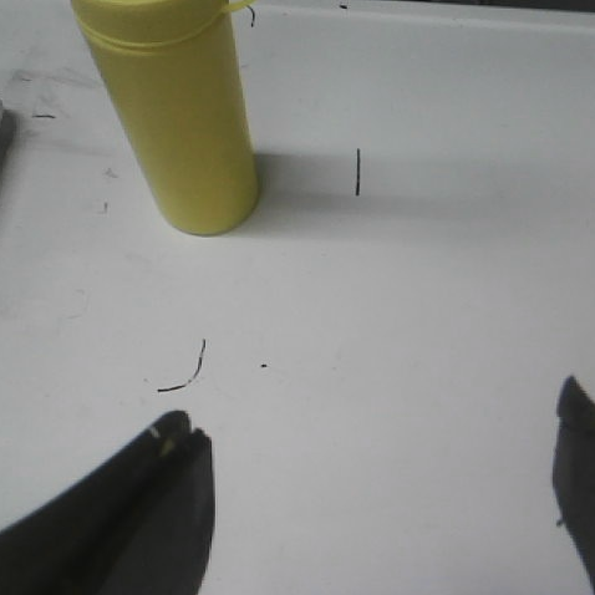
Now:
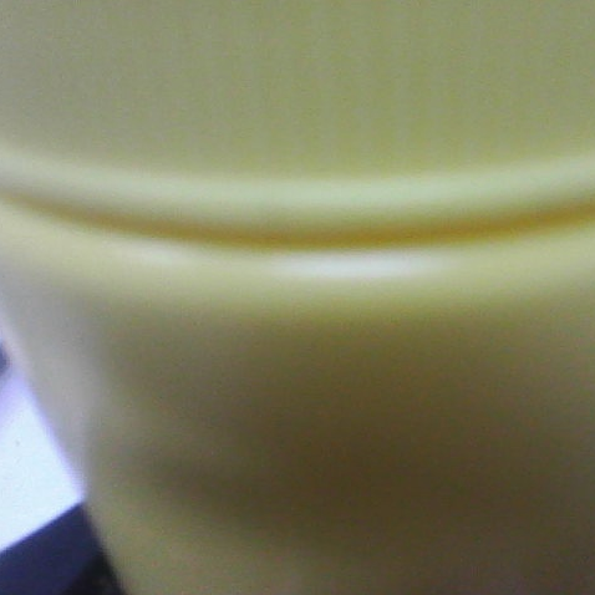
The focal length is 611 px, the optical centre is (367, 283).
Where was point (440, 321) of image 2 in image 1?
out of view
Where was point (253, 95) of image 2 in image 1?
out of view
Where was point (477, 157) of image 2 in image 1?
out of view
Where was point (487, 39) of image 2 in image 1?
out of view
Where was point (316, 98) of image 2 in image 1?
out of view
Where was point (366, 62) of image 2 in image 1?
out of view
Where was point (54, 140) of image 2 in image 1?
out of view
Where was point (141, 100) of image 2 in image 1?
out of view
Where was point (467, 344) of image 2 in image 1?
out of view
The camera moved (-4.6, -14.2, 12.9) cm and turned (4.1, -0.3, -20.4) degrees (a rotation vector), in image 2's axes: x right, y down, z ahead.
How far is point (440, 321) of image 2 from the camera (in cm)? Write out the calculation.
Match in image 1: out of view, so can't triangulate
Depth by eye ~ 10.5 cm
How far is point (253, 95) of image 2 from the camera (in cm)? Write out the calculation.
Match in image 1: out of view, so can't triangulate
Depth by eye ~ 13.4 cm
